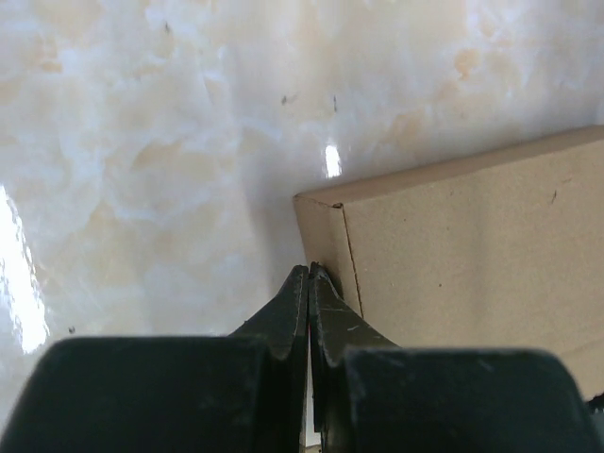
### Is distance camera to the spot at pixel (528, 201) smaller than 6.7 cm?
No.

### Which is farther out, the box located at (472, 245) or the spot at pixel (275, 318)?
The box located at (472, 245).

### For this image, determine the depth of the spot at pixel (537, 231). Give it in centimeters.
Approximately 14.7 cm.

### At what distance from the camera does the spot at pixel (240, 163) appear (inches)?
Approximately 6.3 in.

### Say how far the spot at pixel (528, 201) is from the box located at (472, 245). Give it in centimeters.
Approximately 3.0 cm.

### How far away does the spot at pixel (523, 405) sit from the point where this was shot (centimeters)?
Approximately 3.0 cm.

